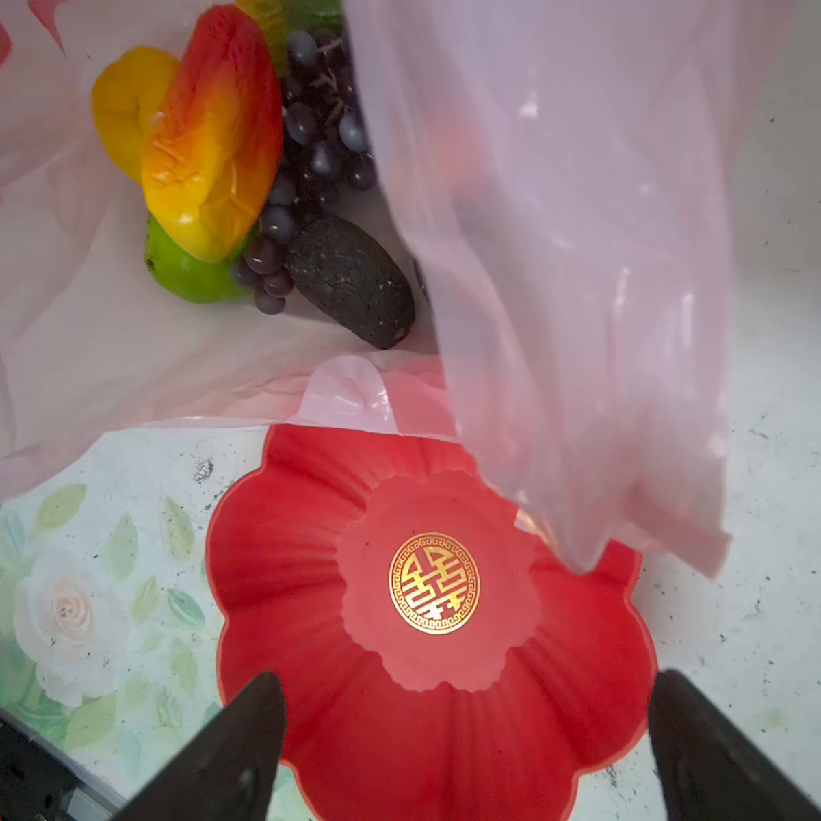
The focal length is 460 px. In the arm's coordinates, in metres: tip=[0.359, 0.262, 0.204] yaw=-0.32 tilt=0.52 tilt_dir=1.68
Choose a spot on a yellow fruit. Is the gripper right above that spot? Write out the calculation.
Yellow fruit: at (131, 87)
Spot straight below the gripper: (534, 520)
Offset right in the picture ≈ -0.228 m
Offset up in the picture ≈ 0.239 m
Picture right, in the arm's axes = (cos(yaw), sin(yaw)) = (cos(-0.32), sin(-0.32)) = (0.949, -0.315)
Picture up, in the arm's axes = (-sin(yaw), cos(yaw)) = (0.315, 0.949)
Move = offset right * picture right + offset up * picture up = -0.228 * (0.949, -0.315) + 0.239 * (0.315, 0.949) = (-0.141, 0.299) m
Goal = tip + move = (0.359, 0.262) + (-0.141, 0.299) = (0.218, 0.561) m
Length of the move = sqrt((-0.141)^2 + 0.299^2) = 0.331 m
Lined up (within 0.02 m)? 0.331 >= 0.02, so no
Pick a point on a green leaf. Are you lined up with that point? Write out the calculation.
Green leaf: at (121, 549)
Spot straight below the gripper: (534, 520)
Offset right in the picture ≈ -0.308 m
Offset up in the picture ≈ -0.030 m
Picture right, in the arm's axes = (cos(yaw), sin(yaw)) = (cos(-0.32), sin(-0.32)) = (0.949, -0.315)
Picture up, in the arm's axes = (-sin(yaw), cos(yaw)) = (0.315, 0.949)
Move = offset right * picture right + offset up * picture up = -0.308 * (0.949, -0.315) + (-0.030) * (0.315, 0.949) = (-0.302, 0.069) m
Goal = tip + move = (0.359, 0.262) + (-0.302, 0.069) = (0.057, 0.331) m
Length of the move = sqrt((-0.302)^2 + 0.069^2) = 0.310 m
Lined up (within 0.02 m)? 0.310 >= 0.02, so no
